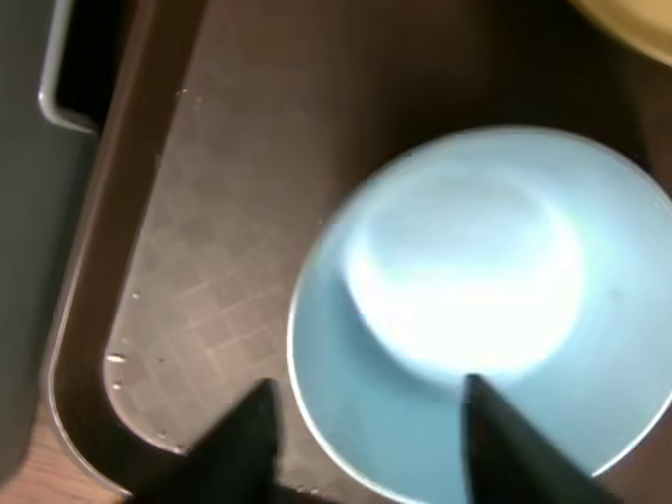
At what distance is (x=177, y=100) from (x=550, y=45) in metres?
0.133

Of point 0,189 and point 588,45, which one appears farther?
point 588,45

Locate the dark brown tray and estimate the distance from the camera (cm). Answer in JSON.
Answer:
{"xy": [200, 282], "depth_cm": 17.6}

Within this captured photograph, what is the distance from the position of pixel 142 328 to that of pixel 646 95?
8.21 inches

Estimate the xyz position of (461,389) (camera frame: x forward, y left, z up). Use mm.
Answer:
(173, -49, -53)

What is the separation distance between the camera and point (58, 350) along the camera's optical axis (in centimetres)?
17.0

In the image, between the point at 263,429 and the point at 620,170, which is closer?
the point at 263,429

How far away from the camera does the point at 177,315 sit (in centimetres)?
17.9

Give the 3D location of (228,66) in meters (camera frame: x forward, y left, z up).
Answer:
(0.159, 0.037, 0.064)

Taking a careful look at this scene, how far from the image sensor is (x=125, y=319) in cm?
18.0

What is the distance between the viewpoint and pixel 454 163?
154 millimetres

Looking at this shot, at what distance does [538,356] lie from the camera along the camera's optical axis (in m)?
0.169

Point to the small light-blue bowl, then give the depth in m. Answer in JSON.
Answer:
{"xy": [507, 282], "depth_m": 0.165}

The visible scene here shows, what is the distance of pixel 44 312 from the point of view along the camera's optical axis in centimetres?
17.1

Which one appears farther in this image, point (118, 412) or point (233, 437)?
point (118, 412)

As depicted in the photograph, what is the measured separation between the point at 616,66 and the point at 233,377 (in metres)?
0.186

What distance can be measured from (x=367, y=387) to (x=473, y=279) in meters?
0.055

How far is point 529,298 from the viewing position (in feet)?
0.544

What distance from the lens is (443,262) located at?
0.165 meters
